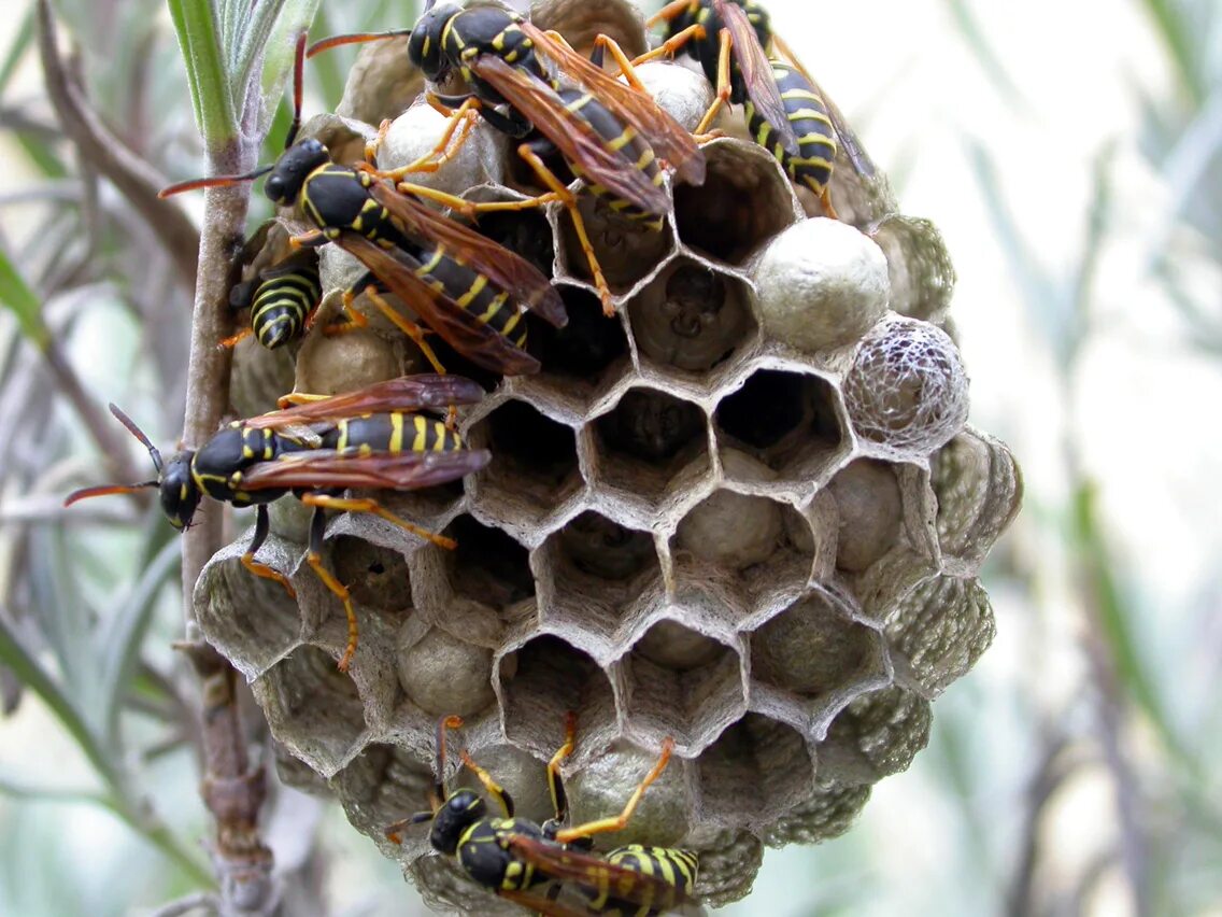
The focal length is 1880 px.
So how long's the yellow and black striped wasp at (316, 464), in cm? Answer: It measures roughly 1.7 centimetres.
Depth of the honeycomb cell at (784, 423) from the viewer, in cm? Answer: Somewhere near 8.2 centimetres.
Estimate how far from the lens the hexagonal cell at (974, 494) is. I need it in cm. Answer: Estimated at 7.7 centimetres.
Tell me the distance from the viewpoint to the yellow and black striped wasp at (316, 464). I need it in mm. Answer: The camera is 73 millimetres from the yellow and black striped wasp at (316, 464).
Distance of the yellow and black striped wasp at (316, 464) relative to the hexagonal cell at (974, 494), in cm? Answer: That's roughly 2.7 centimetres.
